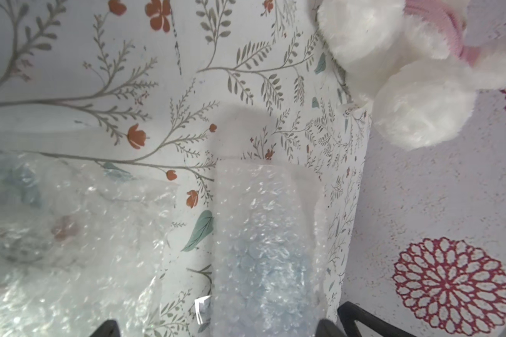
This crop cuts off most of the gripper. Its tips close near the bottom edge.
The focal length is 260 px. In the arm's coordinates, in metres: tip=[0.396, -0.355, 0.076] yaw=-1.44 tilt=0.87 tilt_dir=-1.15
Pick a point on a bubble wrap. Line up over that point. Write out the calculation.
Bubble wrap: at (268, 301)
Where the gripper would land: (126, 265)
Error right in the picture ≈ 0.073 m
Error up in the picture ≈ -0.039 m
Picture right, in the arm's axes = (cos(yaw), sin(yaw)) = (cos(-1.44), sin(-1.44)) = (0.130, -0.991)
Picture up, in the arm's axes = (-sin(yaw), cos(yaw)) = (0.991, 0.130)
Move = error right * picture right + error up * picture up = 0.073 * (0.130, -0.991) + (-0.039) * (0.991, 0.130) = (-0.029, -0.077) m
Goal = tip + move = (0.396, -0.355) + (-0.029, -0.077) = (0.367, -0.432) m
Distance to move = sqrt((-0.029)^2 + (-0.077)^2) = 0.082 m
Lined up to begin with (within 0.02 m)? 0.082 >= 0.02, so no
